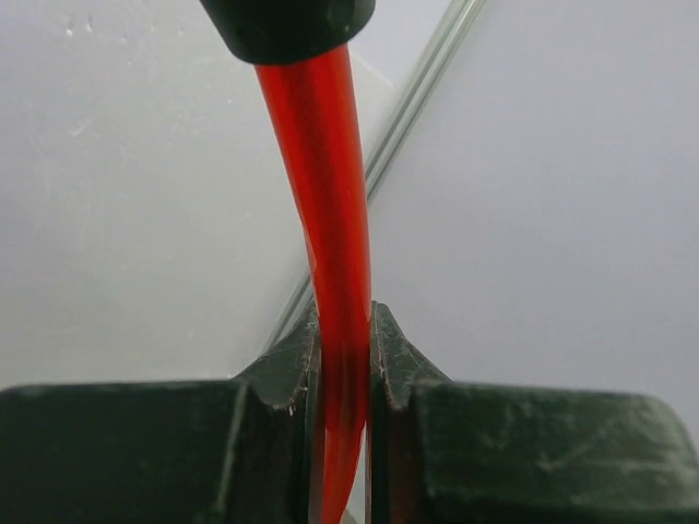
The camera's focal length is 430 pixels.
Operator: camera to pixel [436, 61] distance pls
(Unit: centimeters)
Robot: 64.3 centimeters or so.
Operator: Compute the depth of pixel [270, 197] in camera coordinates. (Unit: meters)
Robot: The depth is 0.593 meters.
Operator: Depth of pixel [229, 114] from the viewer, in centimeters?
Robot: Roughly 47.6 centimeters.
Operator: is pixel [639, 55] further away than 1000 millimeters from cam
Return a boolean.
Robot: false
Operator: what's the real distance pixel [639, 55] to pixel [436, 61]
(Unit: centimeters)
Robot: Roughly 26.1 centimeters.
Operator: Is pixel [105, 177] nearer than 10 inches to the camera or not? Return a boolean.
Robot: false
